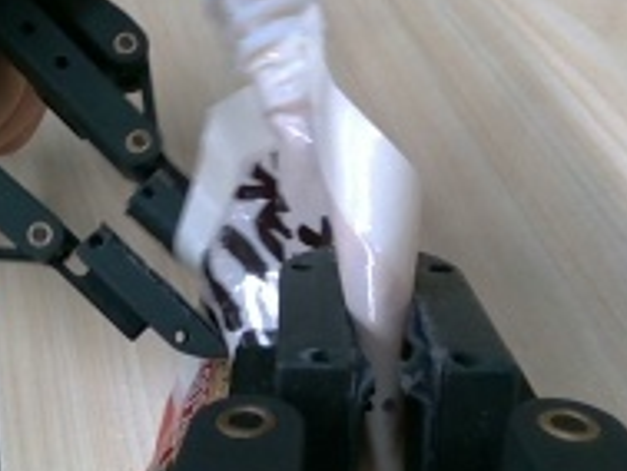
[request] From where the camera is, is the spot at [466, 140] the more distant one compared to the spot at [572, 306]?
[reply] yes
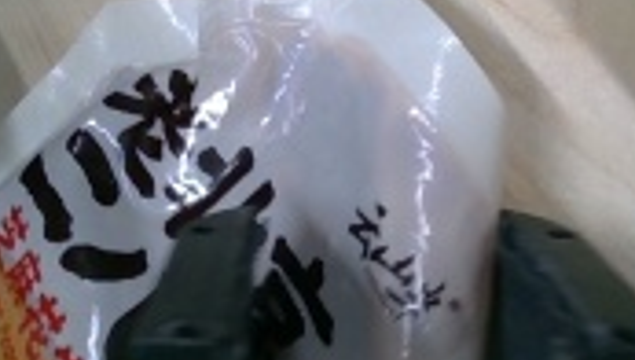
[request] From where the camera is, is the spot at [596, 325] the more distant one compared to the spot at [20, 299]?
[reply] no
